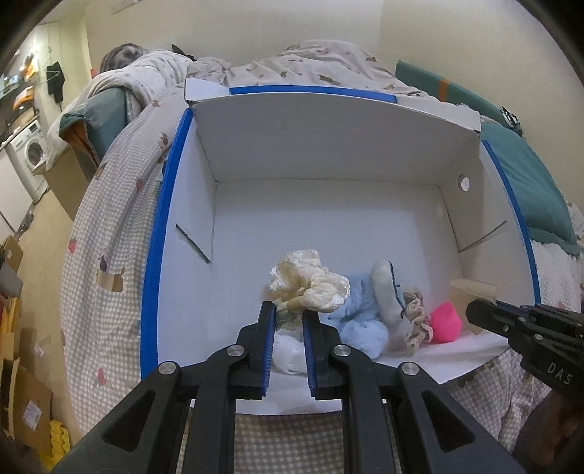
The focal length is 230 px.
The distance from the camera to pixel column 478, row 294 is 11.8cm.
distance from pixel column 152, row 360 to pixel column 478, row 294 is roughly 21.6cm
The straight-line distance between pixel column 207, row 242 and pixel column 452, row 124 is 30.6cm.
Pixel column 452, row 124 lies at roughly 17.7cm from the camera.
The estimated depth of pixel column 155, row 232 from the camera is 12.0cm.
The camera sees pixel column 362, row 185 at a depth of 27.8cm.
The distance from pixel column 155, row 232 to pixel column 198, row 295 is 8.7cm.
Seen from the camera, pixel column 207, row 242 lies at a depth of 22.3cm.
